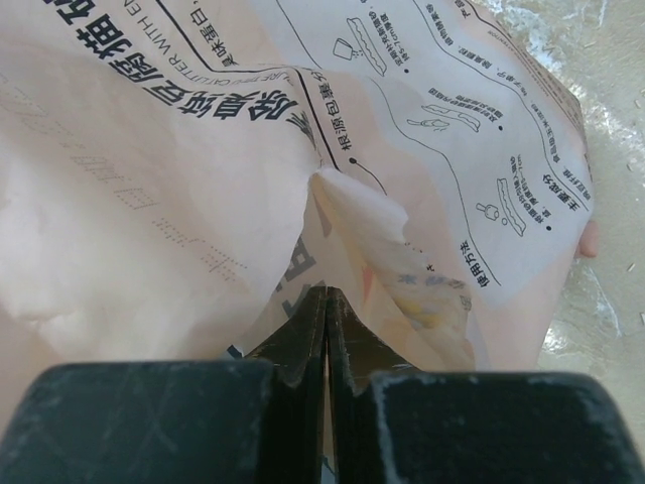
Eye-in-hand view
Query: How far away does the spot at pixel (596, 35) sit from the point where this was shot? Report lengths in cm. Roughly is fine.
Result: 22 centimetres
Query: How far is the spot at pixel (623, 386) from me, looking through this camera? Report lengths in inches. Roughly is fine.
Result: 10 inches
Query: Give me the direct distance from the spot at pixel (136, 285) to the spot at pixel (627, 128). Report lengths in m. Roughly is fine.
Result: 0.27 metres
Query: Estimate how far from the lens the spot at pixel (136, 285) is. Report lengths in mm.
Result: 81 millimetres
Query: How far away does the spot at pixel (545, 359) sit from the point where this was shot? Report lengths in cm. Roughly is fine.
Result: 28 centimetres
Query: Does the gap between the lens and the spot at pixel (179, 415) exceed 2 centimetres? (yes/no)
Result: yes
